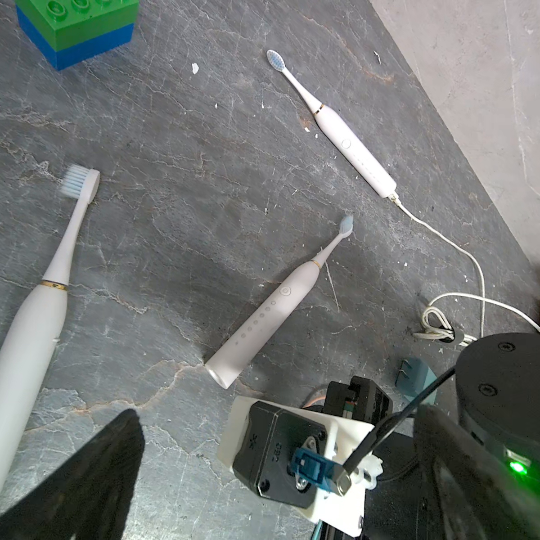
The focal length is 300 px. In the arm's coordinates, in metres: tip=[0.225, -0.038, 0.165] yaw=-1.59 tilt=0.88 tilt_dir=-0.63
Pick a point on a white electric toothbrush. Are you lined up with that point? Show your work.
White electric toothbrush: at (253, 334)
Spot straight below the gripper: (159, 372)
Gap right in the picture ≈ 0.065 m
Gap up in the picture ≈ 0.024 m
Picture right, in the arm's axes = (cos(yaw), sin(yaw)) = (cos(-1.59), sin(-1.59)) = (-0.019, -1.000)
Picture up, in the arm's axes = (-sin(yaw), cos(yaw)) = (1.000, -0.019)
Move = gap right × picture right + gap up × picture up = 0.065 × (-0.019, -1.000) + 0.024 × (1.000, -0.019) = (0.023, -0.065) m
New position = tip + move = (0.225, -0.038) + (0.023, -0.065) = (0.248, -0.103) m
Length of the move = √(0.023² + (-0.065)²) = 0.069 m
Lined up (within 0.02 m)? 0.069 ≥ 0.02, so no
